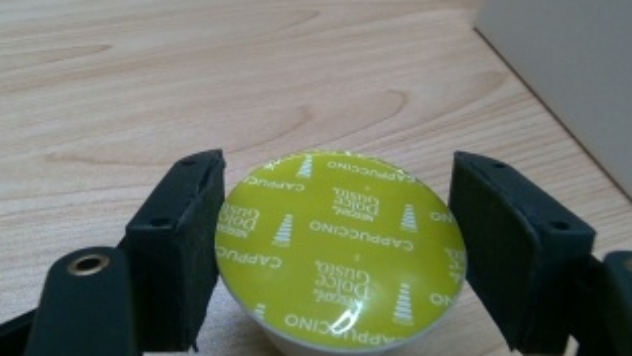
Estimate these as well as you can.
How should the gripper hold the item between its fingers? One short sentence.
Grip it gently by the sides so the foil lid doesn't get punctured.
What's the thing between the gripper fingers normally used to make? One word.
Coffee
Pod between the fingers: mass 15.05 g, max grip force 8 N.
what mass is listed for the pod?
15.05 g
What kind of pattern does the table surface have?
Light wood grain
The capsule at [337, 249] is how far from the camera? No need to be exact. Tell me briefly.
Looks like 8 centimetres.
